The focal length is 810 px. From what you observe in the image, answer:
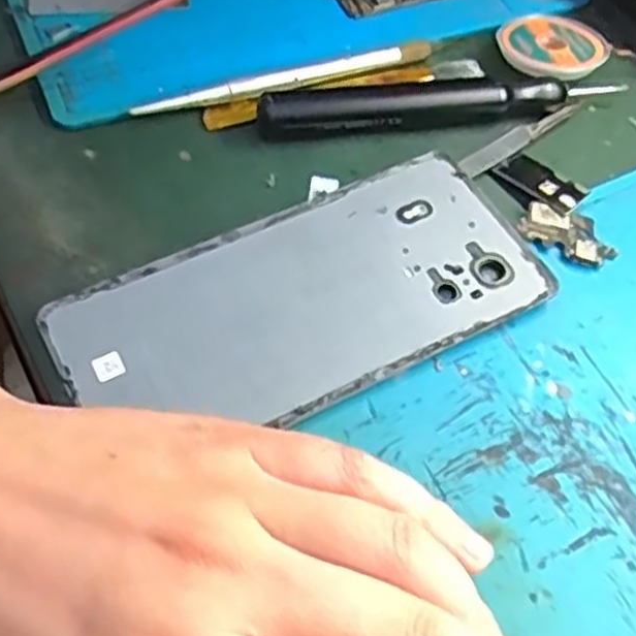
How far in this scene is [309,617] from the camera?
16.6cm

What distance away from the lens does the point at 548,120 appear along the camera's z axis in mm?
324

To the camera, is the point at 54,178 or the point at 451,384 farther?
the point at 54,178

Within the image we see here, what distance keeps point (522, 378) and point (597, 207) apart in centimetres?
8.1

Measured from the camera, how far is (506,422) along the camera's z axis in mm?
255

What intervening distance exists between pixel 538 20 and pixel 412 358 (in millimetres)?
176

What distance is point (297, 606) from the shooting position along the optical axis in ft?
0.545

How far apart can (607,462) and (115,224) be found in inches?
7.05

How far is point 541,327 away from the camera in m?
0.272

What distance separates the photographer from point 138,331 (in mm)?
256

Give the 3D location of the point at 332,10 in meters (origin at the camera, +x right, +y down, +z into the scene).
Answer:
(0.006, -0.132, 0.346)

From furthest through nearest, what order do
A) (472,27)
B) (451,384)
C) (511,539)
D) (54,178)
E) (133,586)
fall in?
(472,27) → (54,178) → (451,384) → (511,539) → (133,586)

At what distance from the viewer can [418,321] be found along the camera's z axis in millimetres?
266

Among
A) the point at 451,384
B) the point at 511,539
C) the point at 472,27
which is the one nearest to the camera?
the point at 511,539

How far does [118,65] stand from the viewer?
0.320 m

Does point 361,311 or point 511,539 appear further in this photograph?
point 361,311

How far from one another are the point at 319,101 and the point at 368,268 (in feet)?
0.234

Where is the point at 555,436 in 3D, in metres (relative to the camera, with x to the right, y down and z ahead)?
(0.074, 0.037, 0.254)

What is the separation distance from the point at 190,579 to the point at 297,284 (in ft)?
0.417

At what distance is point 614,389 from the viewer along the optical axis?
264 millimetres

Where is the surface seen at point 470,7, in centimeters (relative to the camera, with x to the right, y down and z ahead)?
(6.6, -13.5, 35.2)

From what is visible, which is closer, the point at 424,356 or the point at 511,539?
the point at 511,539
